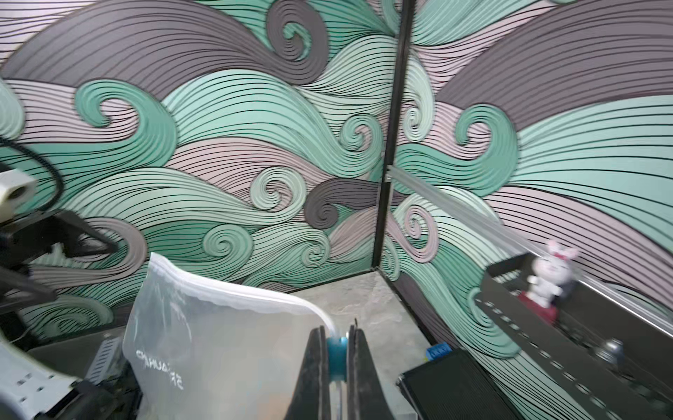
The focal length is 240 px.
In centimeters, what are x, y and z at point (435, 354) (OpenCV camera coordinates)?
(24.5, 36.5, 62.9)

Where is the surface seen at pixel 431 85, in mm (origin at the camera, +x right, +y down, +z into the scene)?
(235, -306, 631)

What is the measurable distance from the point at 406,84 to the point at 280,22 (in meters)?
0.38

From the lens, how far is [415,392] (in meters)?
0.52

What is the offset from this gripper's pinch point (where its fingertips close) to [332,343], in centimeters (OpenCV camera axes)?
(-0.5, -0.3, -0.7)

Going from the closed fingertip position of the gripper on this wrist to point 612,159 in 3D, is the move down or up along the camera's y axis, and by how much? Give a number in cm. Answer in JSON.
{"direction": "up", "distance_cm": 11.6}

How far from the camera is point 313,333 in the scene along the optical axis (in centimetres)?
8.8

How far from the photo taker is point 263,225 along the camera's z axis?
0.77m

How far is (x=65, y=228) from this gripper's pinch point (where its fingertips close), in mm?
465

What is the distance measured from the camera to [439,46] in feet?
1.95

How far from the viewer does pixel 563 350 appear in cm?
27.5

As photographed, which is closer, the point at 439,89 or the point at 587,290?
the point at 587,290

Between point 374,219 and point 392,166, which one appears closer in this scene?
point 392,166

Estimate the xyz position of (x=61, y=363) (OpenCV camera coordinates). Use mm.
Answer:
(-688, 355, 577)

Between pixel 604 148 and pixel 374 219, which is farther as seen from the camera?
pixel 374 219

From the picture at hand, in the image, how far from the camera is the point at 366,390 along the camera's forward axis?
66mm

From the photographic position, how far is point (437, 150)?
0.63 meters

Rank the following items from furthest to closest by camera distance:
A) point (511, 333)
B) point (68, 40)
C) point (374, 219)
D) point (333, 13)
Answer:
point (374, 219) → point (333, 13) → point (68, 40) → point (511, 333)

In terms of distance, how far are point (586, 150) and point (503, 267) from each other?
0.21m

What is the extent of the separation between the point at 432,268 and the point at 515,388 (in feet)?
0.95

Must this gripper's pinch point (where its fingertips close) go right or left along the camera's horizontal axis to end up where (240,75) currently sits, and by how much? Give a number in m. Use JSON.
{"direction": "left", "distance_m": 0.253}

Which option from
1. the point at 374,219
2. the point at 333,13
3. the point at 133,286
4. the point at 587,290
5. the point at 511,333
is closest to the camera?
the point at 511,333

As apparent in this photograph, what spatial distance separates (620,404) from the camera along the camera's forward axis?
0.772 ft

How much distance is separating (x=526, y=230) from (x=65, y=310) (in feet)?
3.67

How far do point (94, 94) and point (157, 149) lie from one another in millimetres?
138

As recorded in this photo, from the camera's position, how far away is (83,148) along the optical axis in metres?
0.52

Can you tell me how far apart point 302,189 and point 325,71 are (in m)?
0.33
